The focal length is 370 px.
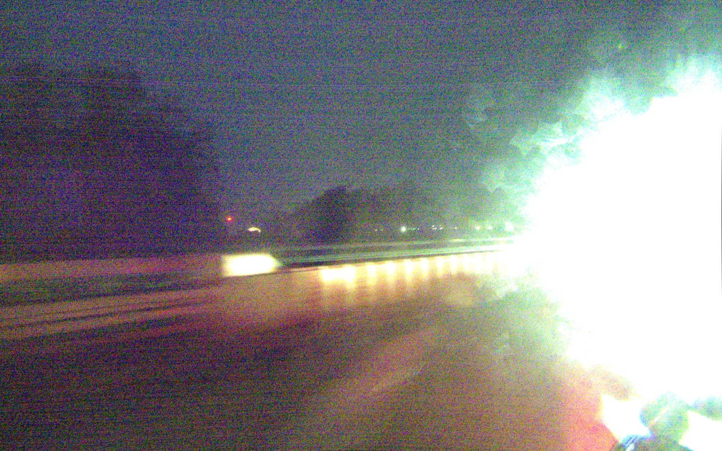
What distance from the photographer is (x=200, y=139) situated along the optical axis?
45.9 meters

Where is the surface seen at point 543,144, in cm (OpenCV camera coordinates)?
(619, -244, 1236)

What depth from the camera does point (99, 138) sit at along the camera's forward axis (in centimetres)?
3125

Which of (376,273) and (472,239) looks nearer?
(376,273)

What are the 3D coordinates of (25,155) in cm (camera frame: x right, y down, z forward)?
(-1819, -347, 2052)

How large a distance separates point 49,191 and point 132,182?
1946 cm

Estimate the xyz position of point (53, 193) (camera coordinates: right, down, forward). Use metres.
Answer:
(-16.41, -1.45, 20.26)

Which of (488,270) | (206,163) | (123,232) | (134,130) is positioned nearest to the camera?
(488,270)

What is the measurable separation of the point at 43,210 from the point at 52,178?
8.55 feet

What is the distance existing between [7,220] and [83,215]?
3.87m

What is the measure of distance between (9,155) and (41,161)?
1.43 metres

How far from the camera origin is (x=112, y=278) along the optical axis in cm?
432

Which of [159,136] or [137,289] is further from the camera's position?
[159,136]

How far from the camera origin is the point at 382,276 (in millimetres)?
6921

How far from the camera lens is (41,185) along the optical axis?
20.6 meters

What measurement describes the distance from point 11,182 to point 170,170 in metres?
20.7

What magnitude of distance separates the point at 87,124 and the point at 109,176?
4.29 metres

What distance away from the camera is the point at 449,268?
8072mm

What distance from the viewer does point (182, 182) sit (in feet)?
154

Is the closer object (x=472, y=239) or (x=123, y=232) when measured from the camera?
(x=472, y=239)

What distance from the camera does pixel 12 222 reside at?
19.8 meters

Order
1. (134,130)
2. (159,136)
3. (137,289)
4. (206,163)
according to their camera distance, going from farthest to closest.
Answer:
(206,163)
(159,136)
(134,130)
(137,289)

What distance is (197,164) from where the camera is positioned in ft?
143
